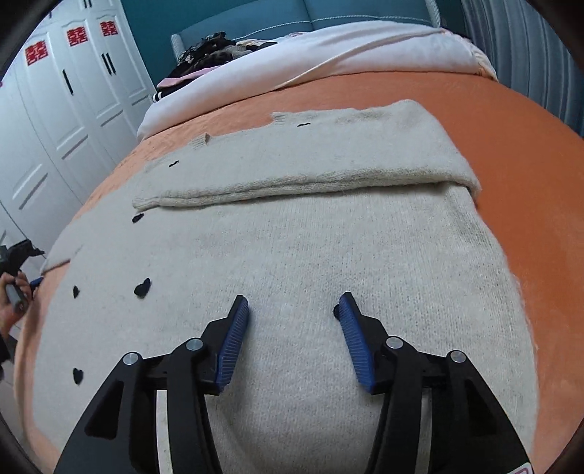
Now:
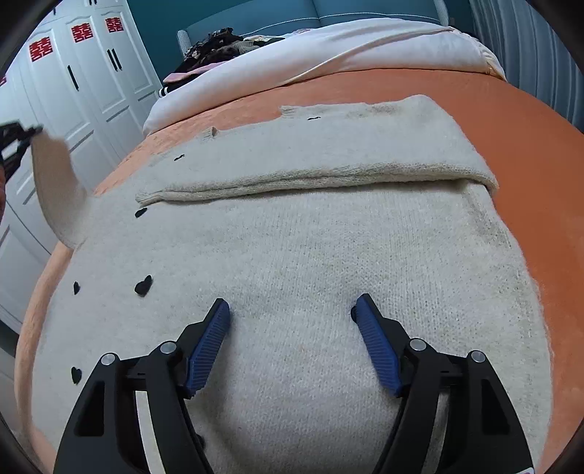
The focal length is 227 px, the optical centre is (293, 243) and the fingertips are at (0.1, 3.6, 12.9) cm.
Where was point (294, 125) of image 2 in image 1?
[284, 132]
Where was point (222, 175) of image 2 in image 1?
[216, 182]
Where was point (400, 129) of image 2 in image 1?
[386, 135]
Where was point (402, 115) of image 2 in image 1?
[388, 120]
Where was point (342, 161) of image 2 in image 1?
[328, 167]
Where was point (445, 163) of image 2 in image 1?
[427, 167]
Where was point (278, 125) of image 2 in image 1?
[269, 132]
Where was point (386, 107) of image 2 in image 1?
[374, 112]
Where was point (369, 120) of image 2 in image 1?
[357, 126]
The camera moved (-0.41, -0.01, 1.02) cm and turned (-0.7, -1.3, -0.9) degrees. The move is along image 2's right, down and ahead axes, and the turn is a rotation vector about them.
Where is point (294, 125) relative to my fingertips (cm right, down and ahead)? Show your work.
In image 1: (284, 132)
Lens distortion: too large to triangulate
Depth by eye ≈ 25.8 cm
Right of the camera ≈ 0.1 cm
Down from the camera ≈ -14.9 cm
From the fingertips = (right, down, depth) - fingertips = (0.1, -14.9, 25.8) - (0.1, 3.6, 12.9) = (0.0, -18.5, 12.9) cm
If I closed now, would that point be between the fingertips? no
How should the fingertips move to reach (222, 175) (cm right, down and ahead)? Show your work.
In image 1: (216, 182)
Lens distortion: small
Corrected for the turn = (216, 182) rotated by (0.7, 1.3, 0.9) degrees = (222, 178)
Disparity in y = 178 - 175 = 3 px, too small to triangulate
Depth by eye ≈ 20.7 cm
Right of the camera ≈ -6.9 cm
Down from the camera ≈ -6.7 cm
From the fingertips = (right, down, depth) - fingertips = (-6.9, -6.7, 20.7) - (0.1, 3.6, 12.9) = (-7.0, -10.3, 7.8) cm
If I closed now, would that point be between the fingertips? no
